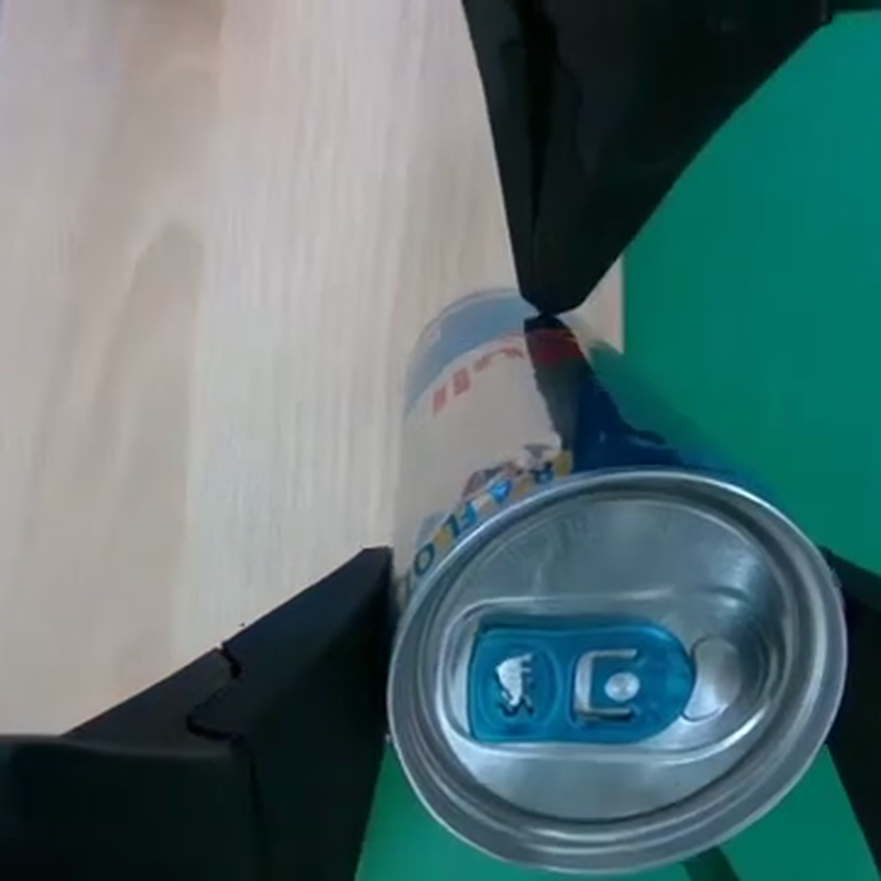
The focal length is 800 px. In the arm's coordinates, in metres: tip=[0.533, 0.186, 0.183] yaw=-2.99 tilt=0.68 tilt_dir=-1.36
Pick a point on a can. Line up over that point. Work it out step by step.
Can: pixel (620, 664)
Going straight down, the gripper lands at: (600, 586)
Error right in the picture ≈ 0.000 m
Error up in the picture ≈ -0.012 m
Picture right, in the arm's axes = (cos(yaw), sin(yaw)) = (cos(-2.99), sin(-2.99)) = (-0.989, -0.151)
Picture up, in the arm's axes = (-sin(yaw), cos(yaw)) = (0.151, -0.989)
Move = error right × picture right + error up × picture up = 0.000 × (-0.989, -0.151) + (-0.012) × (0.151, -0.989) = (-0.002, 0.012) m
New position = tip + move = (0.533, 0.186) + (-0.002, 0.012) = (0.531, 0.198) m
Distance to move = √((-0.002)² + 0.012²) = 0.012 m
Lined up before the move (within 0.02 m)? 0.012 < 0.02, so yes
